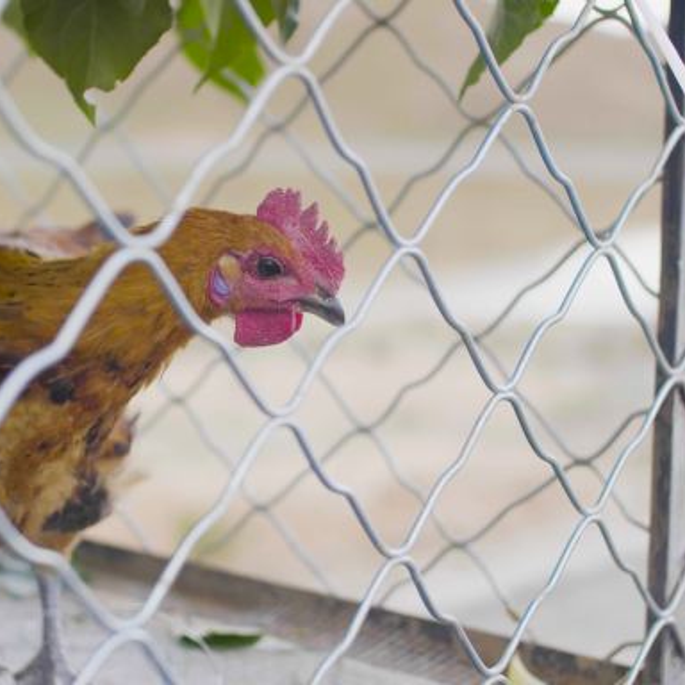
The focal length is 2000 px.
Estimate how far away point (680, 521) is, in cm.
111.3
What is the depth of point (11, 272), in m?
1.123
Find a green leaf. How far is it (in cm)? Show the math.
Pixel: (220, 637)
Opposite edges: (179, 639), (261, 637)
Apparent size = √((261 - 179)² + (639 - 637)²) = 82 px
Real size ≈ 5.0 cm
Depth = focal length · real size / apparent size = 2000 · 5.0 / 82 = 122.0 cm
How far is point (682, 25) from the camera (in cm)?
109.4
